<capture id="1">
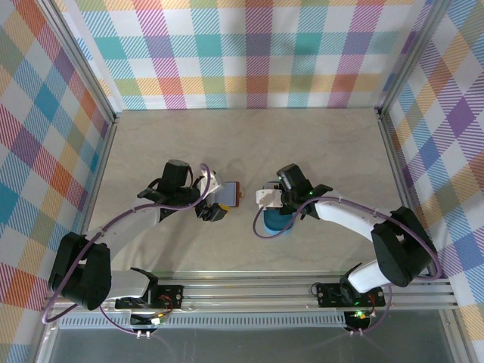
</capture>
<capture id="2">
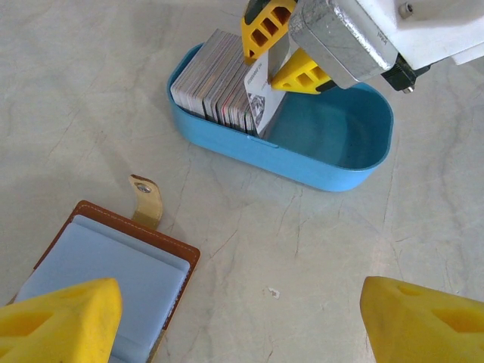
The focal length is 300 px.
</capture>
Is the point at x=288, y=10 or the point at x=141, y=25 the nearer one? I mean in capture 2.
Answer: The point at x=288, y=10.
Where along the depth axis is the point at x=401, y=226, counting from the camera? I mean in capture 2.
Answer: About 248 mm.
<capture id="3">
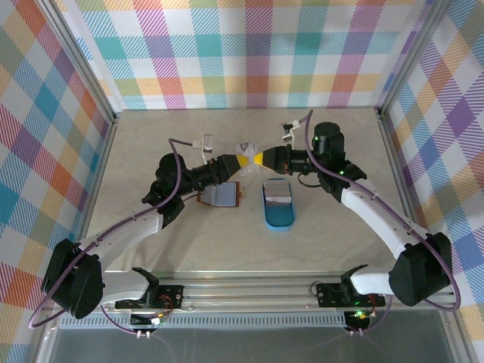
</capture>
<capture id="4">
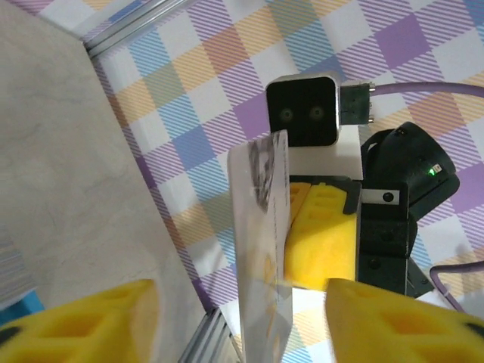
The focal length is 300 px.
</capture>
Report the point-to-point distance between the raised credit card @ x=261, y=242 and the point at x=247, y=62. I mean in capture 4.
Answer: About 694 mm.
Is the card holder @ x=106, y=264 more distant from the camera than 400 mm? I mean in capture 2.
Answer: No.
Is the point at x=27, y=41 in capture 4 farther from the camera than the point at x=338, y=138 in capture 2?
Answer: Yes.
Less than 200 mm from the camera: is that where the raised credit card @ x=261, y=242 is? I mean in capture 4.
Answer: Yes.
